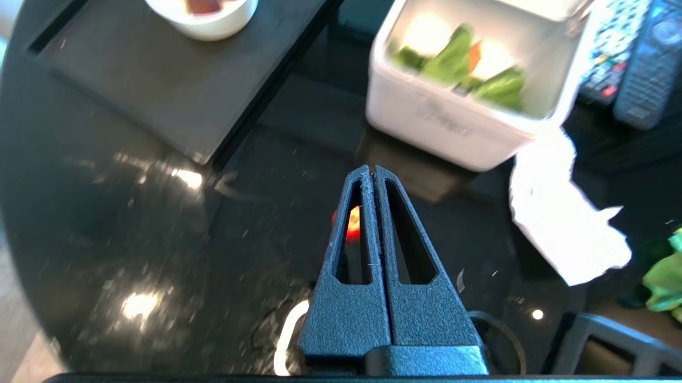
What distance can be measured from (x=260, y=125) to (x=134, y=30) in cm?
18.9

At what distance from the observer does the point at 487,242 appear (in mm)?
348

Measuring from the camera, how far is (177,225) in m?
0.344

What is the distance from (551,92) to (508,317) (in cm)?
20.7

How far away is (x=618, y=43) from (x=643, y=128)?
4.04 inches

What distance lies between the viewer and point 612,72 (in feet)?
1.236

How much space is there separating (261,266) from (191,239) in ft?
0.248

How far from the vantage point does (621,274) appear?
343 millimetres

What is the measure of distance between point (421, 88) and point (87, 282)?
35.2 cm

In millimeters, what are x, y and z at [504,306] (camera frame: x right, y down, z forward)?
(156, 106, 333)

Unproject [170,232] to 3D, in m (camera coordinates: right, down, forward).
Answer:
(-0.171, 0.036, 0.343)

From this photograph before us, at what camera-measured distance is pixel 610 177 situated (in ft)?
1.201

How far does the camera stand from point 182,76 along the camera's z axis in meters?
0.379

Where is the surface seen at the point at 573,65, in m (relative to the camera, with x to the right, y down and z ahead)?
(0.172, -0.098, 0.258)

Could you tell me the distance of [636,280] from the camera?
1.123 feet

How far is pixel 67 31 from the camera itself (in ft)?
1.275

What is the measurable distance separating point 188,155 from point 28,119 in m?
0.179

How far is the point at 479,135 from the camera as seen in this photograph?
11.12 inches
